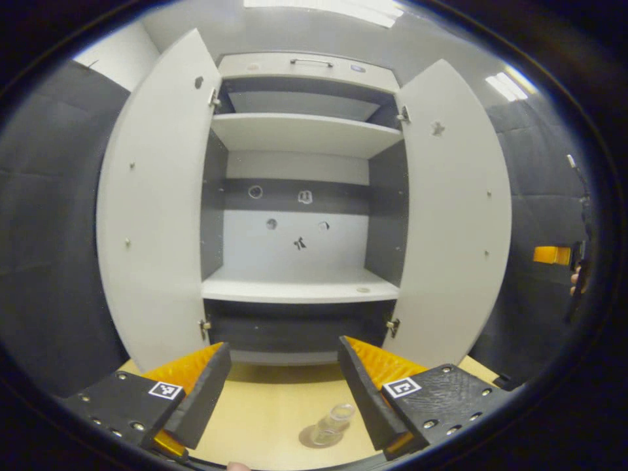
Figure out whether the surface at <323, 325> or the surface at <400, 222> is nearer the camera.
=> the surface at <400, 222>
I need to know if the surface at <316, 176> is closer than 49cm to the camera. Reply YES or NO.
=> NO
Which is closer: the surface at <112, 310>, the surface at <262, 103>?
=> the surface at <112, 310>
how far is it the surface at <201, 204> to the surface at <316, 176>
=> roughly 39.7cm
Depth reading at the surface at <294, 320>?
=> roughly 65.4cm
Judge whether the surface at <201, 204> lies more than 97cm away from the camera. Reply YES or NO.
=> NO
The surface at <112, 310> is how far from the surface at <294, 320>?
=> roughly 59.6cm
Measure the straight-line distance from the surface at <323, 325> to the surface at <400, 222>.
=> roughly 43.5cm
